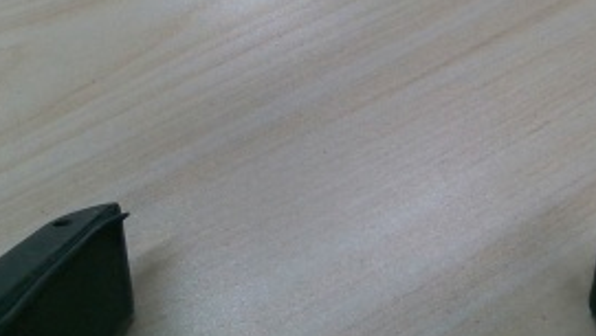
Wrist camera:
Seen from the camera, of pixel (254, 47) and pixel (572, 297) the further one is pixel (254, 47).
The distance between the lens and pixel (363, 227) is 10.9 cm.
Depth comparison of pixel (201, 7) and pixel (304, 137): the farther is pixel (201, 7).
